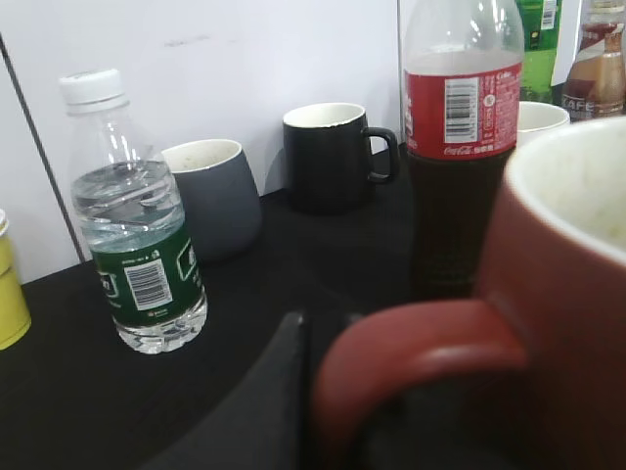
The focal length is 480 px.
Has pixel (251,325) got more than 50 centimeters of space between it and the camera?
Answer: no
Which is the more faraway one, pixel (33,227) or pixel (544,46)?
Answer: pixel (544,46)
whats closer to the camera pixel (193,324) or pixel (228,440)
Answer: pixel (228,440)
Depth of pixel (40,172) from the viewer? In cm, please.
Answer: 38.9
If you measured straight from pixel (193,324) to pixel (33,227) with a ruler, what would you get? In cm, please.
Answer: 18.6
Tell me the distance from the camera to pixel (133,172). In cm, please.
Answer: 26.6
